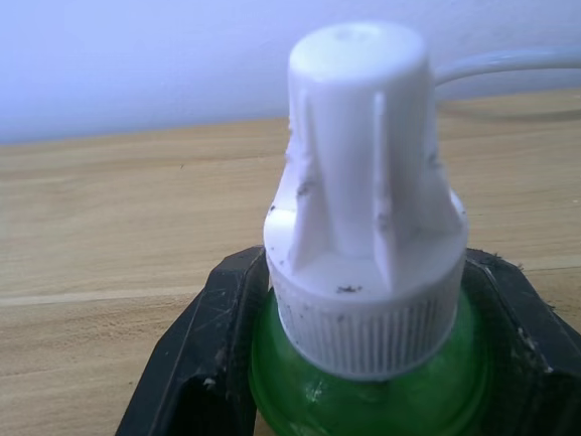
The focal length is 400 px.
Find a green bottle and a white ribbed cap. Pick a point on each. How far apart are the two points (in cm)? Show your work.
Green bottle: at (370, 364), depth: about 5.9 cm
White ribbed cap: at (366, 227), depth: about 5.6 cm
Gap in the image plane: about 2.0 cm
Depth gap = 5.9 - 5.6 = 0.3 cm
Total distance = sqrt(gap in the image plane^2 + depth gap^2) = sqrt(2.0^2 + 0.3^2) = 2.0 cm
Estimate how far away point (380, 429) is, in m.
0.06
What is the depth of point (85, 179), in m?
0.19
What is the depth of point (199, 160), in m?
0.19
